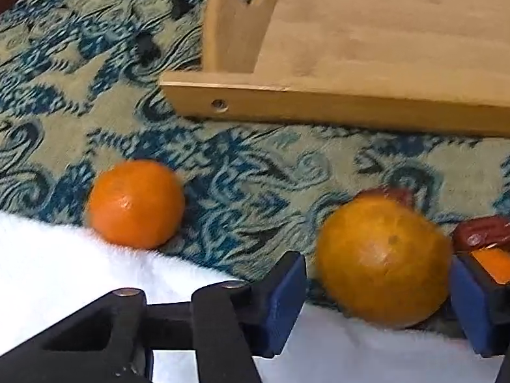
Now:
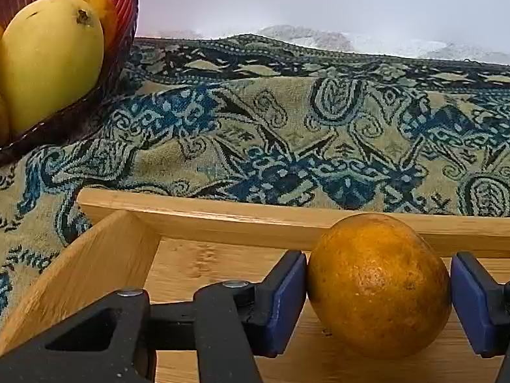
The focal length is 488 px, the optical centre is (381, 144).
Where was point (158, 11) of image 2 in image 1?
out of view
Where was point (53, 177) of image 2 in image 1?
out of view
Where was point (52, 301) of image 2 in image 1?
out of view
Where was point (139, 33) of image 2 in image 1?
out of view
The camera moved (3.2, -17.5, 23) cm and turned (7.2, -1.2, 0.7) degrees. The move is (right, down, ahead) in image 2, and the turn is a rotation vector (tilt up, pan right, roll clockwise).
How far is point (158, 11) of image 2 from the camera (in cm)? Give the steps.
In image 1: out of view, so can't triangulate
Depth by eye ≈ 48.5 cm
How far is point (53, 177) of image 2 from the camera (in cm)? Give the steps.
In image 1: out of view, so can't triangulate
Depth by eye ≈ 22.3 cm
